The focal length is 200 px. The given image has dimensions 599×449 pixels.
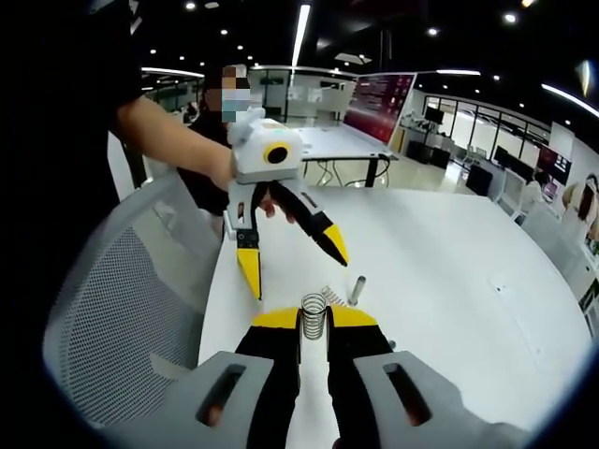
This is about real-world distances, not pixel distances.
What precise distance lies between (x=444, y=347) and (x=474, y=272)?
23.4cm

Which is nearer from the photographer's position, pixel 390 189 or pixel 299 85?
pixel 390 189

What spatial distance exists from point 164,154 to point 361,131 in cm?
55.8

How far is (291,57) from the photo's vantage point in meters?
4.159

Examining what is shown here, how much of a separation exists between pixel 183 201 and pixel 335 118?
5.843 meters

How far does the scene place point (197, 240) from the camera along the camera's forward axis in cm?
31.4

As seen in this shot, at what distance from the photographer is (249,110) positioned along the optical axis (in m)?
0.187

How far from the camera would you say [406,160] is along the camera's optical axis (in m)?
4.334

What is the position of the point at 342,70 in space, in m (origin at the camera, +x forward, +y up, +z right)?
(4.475, 4.330, 0.981)

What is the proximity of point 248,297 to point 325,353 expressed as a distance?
5.47 inches

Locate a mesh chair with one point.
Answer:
(113,299)

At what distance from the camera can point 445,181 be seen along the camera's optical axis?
3.475 m

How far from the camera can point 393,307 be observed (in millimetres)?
272

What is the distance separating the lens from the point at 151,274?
198 millimetres

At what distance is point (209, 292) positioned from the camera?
0.984 feet

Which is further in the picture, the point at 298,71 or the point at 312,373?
the point at 298,71

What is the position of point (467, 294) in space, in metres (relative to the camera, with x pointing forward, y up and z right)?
(0.281, -0.147, 0.319)
